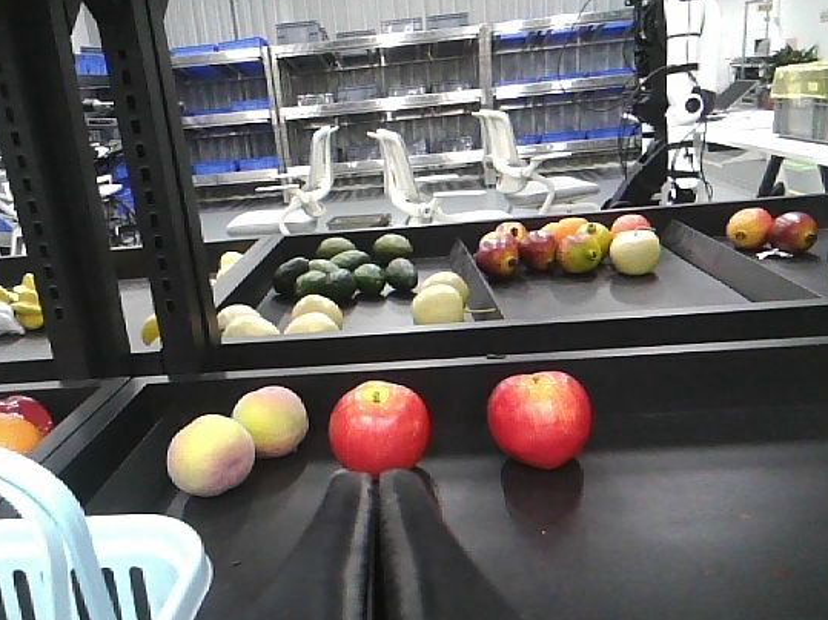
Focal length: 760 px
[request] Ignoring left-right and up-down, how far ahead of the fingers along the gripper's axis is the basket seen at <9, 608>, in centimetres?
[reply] approx. 24.1 centimetres
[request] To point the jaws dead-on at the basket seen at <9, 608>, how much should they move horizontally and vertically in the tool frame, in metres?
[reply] left by 0.195 metres, then down by 0.219 metres
